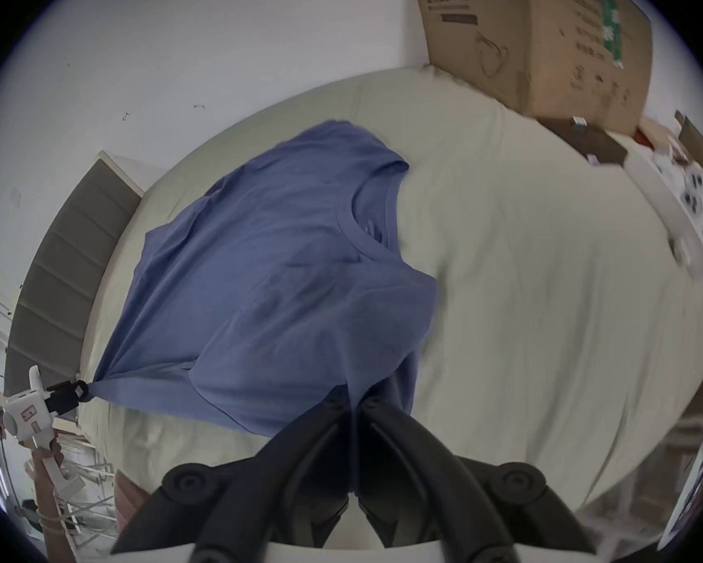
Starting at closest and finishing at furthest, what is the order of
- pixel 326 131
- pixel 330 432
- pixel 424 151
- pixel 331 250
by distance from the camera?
pixel 330 432, pixel 331 250, pixel 424 151, pixel 326 131

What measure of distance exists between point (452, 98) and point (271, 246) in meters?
0.51

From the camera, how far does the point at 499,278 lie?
188 mm

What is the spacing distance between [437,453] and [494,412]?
129 millimetres

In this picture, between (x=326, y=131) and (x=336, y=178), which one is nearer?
(x=336, y=178)

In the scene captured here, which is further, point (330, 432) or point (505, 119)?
point (505, 119)

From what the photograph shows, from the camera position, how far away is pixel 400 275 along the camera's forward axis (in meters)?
0.21

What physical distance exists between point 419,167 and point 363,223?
0.409 ft

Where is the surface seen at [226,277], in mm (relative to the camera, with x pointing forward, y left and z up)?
(272, 161, 7)

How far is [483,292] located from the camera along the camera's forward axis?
18.7 centimetres

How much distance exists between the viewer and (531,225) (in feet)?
0.66

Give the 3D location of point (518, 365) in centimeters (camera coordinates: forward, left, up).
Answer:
(14.9, -13.6, -6.6)

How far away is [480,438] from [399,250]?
18.6 cm

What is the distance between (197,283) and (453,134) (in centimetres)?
45.7

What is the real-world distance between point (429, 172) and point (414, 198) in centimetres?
5.4

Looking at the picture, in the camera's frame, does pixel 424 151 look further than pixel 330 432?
Yes

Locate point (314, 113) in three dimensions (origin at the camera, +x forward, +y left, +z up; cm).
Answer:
(50.3, 9.5, 44.0)

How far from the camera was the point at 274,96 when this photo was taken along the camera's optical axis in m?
0.71

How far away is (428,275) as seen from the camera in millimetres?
209

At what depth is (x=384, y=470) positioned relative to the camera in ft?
0.21

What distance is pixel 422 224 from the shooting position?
239mm

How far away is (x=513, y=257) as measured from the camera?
19.3 cm

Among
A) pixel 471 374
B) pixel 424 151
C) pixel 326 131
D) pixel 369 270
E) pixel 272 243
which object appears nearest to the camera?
pixel 471 374
